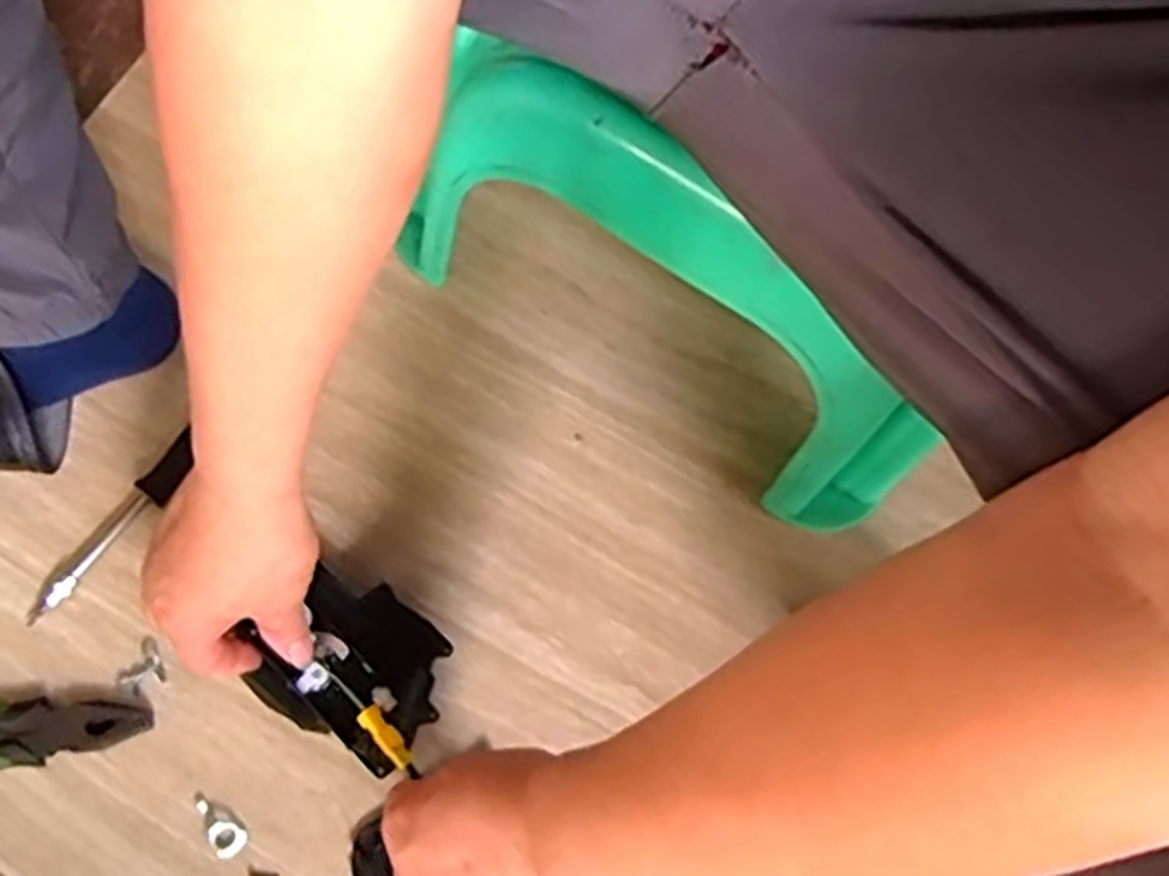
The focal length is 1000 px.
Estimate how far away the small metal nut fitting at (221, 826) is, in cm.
54.8
